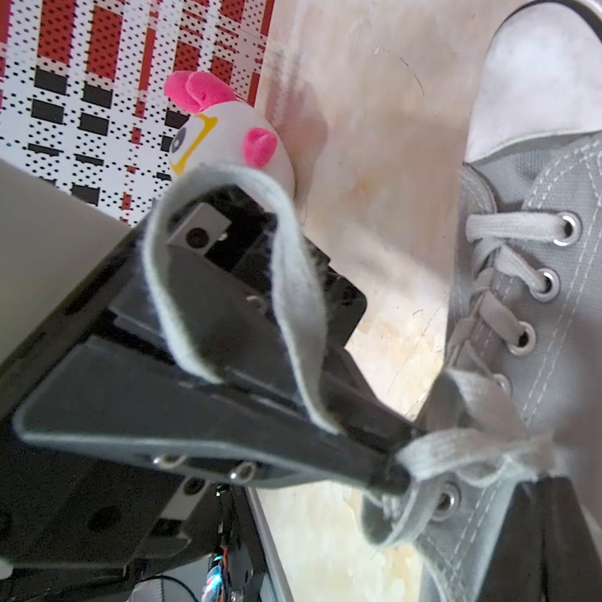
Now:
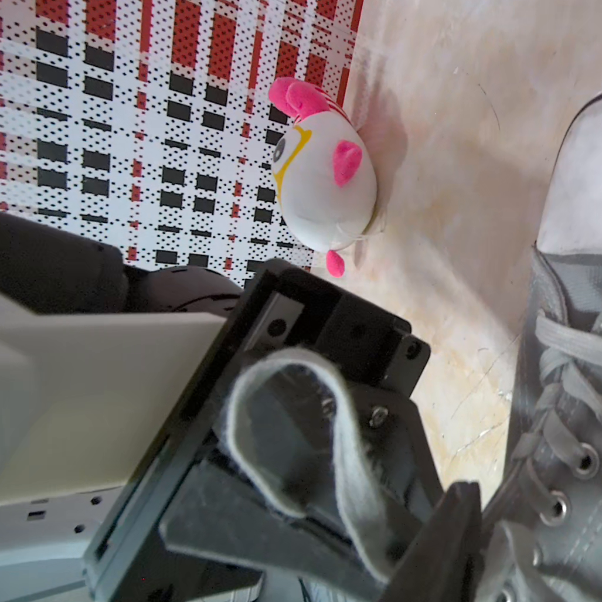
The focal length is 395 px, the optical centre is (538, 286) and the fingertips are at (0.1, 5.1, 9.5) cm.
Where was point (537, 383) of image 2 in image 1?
[471, 271]
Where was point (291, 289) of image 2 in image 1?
[219, 202]
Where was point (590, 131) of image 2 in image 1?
[509, 37]
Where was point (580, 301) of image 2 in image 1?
[507, 195]
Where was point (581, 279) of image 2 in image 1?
[507, 171]
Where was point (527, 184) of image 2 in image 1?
[455, 138]
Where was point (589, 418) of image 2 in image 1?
[523, 294]
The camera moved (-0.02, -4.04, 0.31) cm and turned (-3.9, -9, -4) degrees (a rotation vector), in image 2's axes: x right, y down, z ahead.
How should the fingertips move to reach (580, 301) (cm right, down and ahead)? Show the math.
Match in image 1: (507, 195)
Lens distortion: small
Corrected for the turn = (507, 195) rotated by (3.9, 9, 4) degrees = (577, 166)
Disparity in y = 166 − 301 = -135 px
Pixels from centre = 166 − 286 = -120 px
Depth = (focal length × move down − pixels from centre × move ahead) / disparity = (395 × (-4.04) − (-120) × 0.31) / (-135) = (-1595.8 − (-37.2)) / (-135) = -1558.6 / (-135) = 11.5 cm
Right of the camera = (x − centre x) × depth / focal length = (580 − 538) × 11.5 / 395 = 1.2 cm
Down from the camera = (y − centre y) × depth / focal length = (301 − 286) × 11.5 / 395 = 0.4 cm
From the fingertips = (right, down, depth) − fingertips = (1.2, 0.4, 11.5) − (0.1, 5.1, 9.5) = (1.1, -4.7, 2.0) cm
Between the fingers? no
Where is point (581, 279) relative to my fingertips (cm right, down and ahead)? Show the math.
Match in image 1: (507, 171)
Lens distortion: small
Corrected for the turn = (507, 171) rotated by (3.9, 9, 4) degrees = (578, 141)
Disparity in y = 141 − 279 = -138 px
Pixels from centre = 141 − 286 = -145 px
Depth = (focal length × move down − pixels from centre × move ahead) / disparity = (395 × (-4.04) − (-145) × 0.31) / (-138) = (-1595.8 − (-44.95)) / (-138) = -1550.85 / (-138) = 11.2 cm
Right of the camera = (x − centre x) × depth / focal length = (581 − 538) × 11.2 / 395 = 1.2 cm
Down from the camera = (y − centre y) × depth / focal length = (279 − 286) × 11.2 / 395 = -0.2 cm
From the fingertips = (right, down, depth) − fingertips = (1.2, -0.2, 11.2) − (0.1, 5.1, 9.5) = (1.1, -5.3, 1.7) cm
Between the fingers? no
